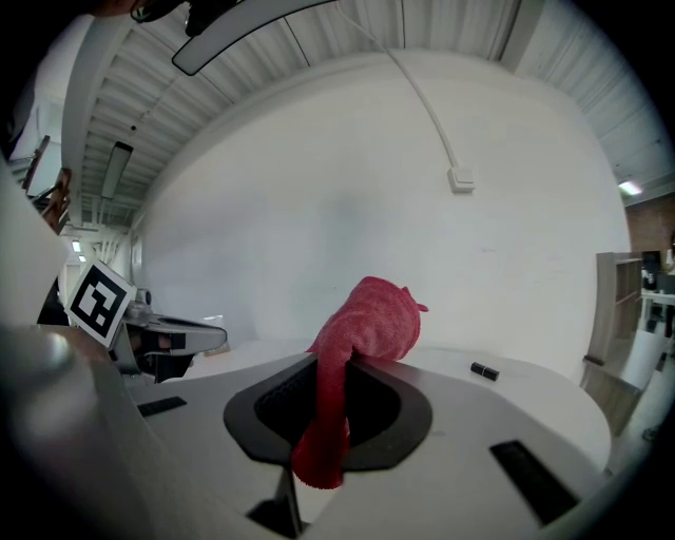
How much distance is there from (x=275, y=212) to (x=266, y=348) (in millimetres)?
575

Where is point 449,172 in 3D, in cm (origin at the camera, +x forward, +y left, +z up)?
(44.6, -41.2, 36.3)

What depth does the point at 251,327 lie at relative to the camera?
721 millimetres

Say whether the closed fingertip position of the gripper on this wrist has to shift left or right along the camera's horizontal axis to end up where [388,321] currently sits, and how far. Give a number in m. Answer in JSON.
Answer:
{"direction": "right", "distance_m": 0.045}

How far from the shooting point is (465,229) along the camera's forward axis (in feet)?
1.51

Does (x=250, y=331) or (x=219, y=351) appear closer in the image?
(x=219, y=351)

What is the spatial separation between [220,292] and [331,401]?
949 millimetres

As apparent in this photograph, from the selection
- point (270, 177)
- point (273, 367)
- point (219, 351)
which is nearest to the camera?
point (273, 367)

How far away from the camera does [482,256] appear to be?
44.4cm

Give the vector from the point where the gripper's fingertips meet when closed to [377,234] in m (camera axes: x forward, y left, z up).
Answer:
(0.442, -0.155, 0.188)

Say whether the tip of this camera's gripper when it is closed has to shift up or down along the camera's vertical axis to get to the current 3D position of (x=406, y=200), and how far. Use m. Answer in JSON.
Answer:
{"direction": "up", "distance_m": 0.310}

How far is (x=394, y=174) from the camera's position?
520 millimetres

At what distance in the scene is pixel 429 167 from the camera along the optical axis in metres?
0.48

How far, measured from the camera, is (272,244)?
670 millimetres

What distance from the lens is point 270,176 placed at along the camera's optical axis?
0.67 m

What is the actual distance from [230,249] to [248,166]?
0.47 metres

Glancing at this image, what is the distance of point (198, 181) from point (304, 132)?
0.89 meters

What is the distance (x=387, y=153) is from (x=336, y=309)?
643 millimetres

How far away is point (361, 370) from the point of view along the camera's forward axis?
0.08 meters

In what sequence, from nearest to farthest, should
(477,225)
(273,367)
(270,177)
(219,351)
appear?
(273,367) → (477,225) → (219,351) → (270,177)

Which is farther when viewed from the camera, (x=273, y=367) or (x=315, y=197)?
(x=315, y=197)

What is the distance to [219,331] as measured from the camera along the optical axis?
0.16 m

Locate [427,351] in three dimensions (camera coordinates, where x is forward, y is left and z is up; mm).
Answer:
(440, -296, -254)

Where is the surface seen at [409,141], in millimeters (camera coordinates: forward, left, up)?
(494, -295, 521)

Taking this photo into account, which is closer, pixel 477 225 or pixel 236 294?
pixel 477 225

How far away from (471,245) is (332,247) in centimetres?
50.8

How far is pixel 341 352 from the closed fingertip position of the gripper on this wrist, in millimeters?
17
